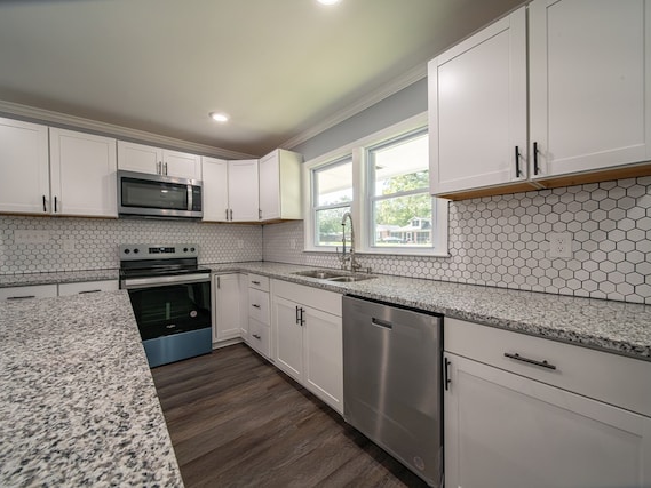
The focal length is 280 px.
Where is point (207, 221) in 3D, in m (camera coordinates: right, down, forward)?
(-1.43, -0.28, 3.39)

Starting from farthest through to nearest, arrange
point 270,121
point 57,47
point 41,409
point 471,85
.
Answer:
point 270,121 > point 57,47 > point 471,85 > point 41,409

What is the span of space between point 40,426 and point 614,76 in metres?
1.91

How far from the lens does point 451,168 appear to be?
1558mm

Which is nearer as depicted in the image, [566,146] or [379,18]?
[566,146]

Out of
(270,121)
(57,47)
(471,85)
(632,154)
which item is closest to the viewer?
(632,154)

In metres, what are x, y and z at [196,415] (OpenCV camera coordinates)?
(-0.90, 1.19, 1.95)

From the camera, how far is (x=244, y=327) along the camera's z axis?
319 cm

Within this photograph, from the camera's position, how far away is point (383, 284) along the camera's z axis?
6.11ft

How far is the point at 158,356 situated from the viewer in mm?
2667

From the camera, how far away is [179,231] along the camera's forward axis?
11.1 ft

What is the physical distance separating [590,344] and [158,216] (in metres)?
3.32

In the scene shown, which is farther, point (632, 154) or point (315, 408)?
point (315, 408)

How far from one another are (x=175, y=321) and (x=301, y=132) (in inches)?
95.7

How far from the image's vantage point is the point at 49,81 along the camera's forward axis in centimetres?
217

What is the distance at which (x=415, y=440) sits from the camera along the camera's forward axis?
1376mm

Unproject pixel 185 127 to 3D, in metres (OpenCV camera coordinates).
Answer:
(-1.52, -1.27, 3.04)

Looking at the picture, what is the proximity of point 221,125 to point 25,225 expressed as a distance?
204 cm

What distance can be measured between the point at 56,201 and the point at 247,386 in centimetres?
236

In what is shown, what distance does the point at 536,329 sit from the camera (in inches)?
39.2

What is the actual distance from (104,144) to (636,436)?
394 cm

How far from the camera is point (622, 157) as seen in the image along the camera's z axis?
107 cm

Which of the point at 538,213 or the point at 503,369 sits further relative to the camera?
the point at 538,213
